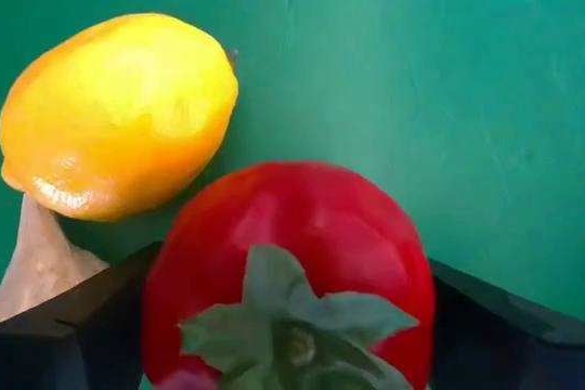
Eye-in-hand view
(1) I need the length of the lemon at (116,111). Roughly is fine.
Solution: Roughly 72 mm at its longest.
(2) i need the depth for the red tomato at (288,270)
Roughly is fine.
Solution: 60 mm.
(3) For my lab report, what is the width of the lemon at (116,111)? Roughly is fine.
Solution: Close to 48 mm.
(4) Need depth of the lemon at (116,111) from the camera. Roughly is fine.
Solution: Its depth is about 85 mm.
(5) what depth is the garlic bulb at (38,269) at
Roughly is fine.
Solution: About 102 mm from the camera.
